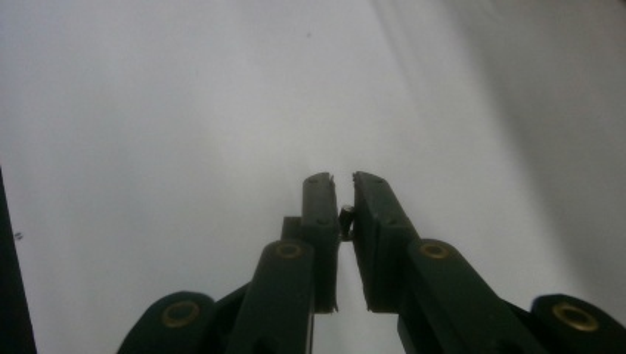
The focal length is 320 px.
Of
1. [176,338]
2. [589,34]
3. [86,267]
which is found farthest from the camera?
[589,34]

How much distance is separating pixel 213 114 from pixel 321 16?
0.071 metres

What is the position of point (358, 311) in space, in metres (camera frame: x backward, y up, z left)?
(-0.134, -0.057, -0.019)

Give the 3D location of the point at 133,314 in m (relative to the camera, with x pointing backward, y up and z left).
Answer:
(-0.129, -0.056, 0.073)

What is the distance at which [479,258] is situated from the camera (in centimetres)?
14.1

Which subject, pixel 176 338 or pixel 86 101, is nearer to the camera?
pixel 176 338

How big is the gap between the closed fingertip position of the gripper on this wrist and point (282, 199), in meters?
0.036

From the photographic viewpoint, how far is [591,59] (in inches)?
6.33

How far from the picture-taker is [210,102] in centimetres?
14.6

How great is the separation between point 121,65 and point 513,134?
0.610 ft

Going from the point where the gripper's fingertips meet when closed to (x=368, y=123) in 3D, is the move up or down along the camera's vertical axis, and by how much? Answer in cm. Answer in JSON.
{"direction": "up", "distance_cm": 3.1}

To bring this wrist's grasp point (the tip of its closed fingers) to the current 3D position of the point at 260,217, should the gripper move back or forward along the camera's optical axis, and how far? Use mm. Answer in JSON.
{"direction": "forward", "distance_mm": 26}

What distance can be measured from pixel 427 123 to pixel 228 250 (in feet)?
0.350

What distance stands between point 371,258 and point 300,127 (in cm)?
8.2

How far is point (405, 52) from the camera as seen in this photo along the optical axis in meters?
0.156

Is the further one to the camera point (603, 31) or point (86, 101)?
point (603, 31)

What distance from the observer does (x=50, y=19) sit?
0.149 metres

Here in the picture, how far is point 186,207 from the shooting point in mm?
137

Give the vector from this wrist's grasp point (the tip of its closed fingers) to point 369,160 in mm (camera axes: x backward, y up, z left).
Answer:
(-33, 14, -17)

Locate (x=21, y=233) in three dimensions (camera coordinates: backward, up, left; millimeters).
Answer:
(-132, -24, 121)

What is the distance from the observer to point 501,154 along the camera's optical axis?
5.91 inches

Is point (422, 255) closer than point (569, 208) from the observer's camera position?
Yes

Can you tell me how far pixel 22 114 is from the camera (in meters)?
0.140

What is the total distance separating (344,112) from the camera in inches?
5.85

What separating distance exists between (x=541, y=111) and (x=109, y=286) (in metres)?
0.210

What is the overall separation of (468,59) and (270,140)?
0.105 m

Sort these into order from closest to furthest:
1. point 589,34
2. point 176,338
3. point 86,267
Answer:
1. point 176,338
2. point 86,267
3. point 589,34
